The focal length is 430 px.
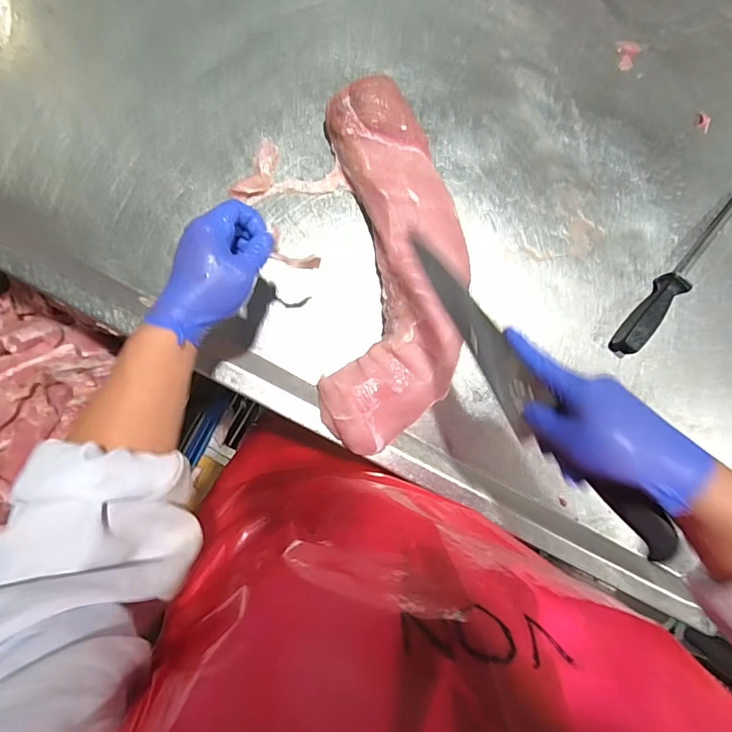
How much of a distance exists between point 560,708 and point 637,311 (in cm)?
53.2

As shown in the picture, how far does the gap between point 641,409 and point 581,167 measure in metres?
0.412

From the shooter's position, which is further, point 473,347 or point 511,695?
point 473,347

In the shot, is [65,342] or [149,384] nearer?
[149,384]

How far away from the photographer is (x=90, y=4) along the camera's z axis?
0.534 metres

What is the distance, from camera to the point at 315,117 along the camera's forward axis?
0.563 m

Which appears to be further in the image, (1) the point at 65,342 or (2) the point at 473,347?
(1) the point at 65,342

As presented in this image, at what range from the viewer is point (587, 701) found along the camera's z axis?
19.1cm

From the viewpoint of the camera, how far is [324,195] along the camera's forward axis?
56.0cm

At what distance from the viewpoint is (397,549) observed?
0.283 metres

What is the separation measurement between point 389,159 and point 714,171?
18.32 inches

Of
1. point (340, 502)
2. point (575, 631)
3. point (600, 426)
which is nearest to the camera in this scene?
point (575, 631)

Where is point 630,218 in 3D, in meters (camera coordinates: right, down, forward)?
(0.366, -0.205, 0.598)

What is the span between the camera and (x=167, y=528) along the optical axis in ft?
1.130

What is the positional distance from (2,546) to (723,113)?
922 millimetres

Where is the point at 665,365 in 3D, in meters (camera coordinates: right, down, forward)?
(0.413, -0.001, 0.596)

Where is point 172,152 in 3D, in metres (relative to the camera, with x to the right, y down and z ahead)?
(-0.243, -0.268, 0.542)

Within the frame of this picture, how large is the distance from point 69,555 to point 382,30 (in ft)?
2.212

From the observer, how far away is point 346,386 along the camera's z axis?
502 mm

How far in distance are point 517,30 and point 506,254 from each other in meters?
0.310

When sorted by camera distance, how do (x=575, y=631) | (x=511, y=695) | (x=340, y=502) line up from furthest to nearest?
(x=340, y=502) → (x=575, y=631) → (x=511, y=695)

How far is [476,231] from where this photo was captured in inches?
22.63

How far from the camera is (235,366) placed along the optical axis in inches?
20.51
